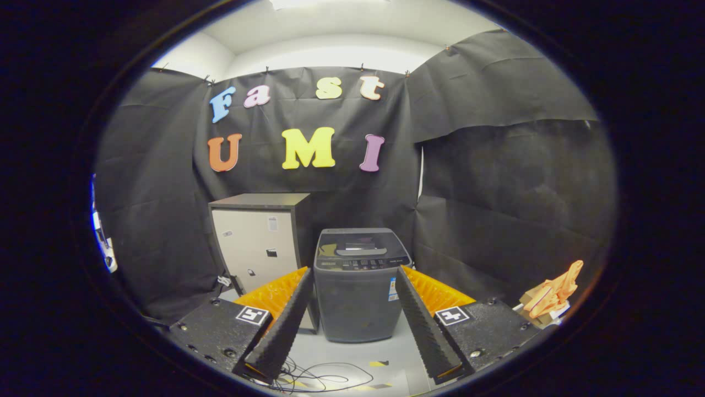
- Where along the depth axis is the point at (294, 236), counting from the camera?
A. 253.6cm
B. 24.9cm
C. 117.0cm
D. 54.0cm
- D
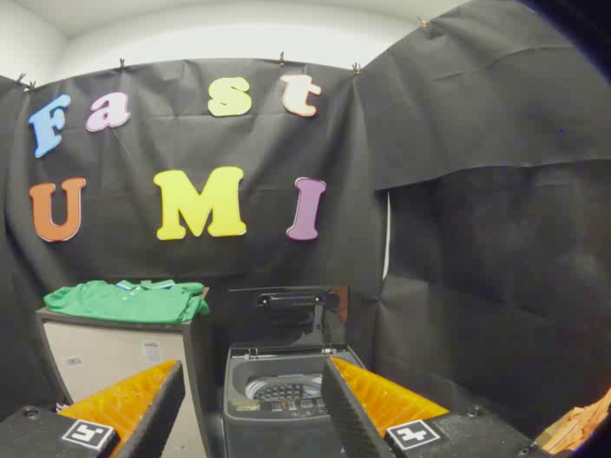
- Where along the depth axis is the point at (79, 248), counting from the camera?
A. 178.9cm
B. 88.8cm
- B
